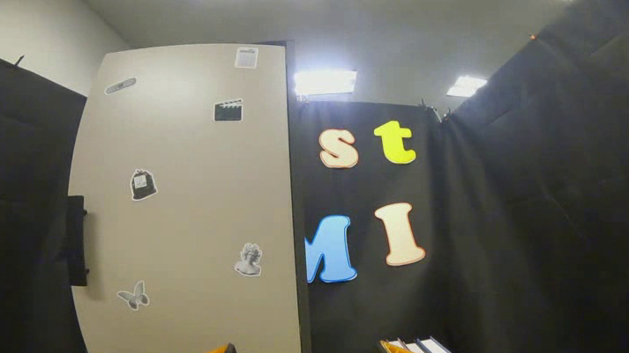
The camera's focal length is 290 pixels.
[INFO] depth at the spot at pixel <513, 166>: 801 millimetres
[INFO] shallower of the spot at pixel <377, 325> and the spot at pixel <468, 148>: The spot at pixel <377, 325>
[INFO] more distant: the spot at pixel <506, 185> or the spot at pixel <435, 194>: The spot at pixel <435, 194>
[INFO] the spot at pixel <231, 334> observed depth: 323 millimetres
[INFO] depth to the spot at pixel <484, 324>: 716 millimetres
[INFO] 3D dist the spot at pixel <513, 166> to the spot at pixel <377, 325>: 820 millimetres
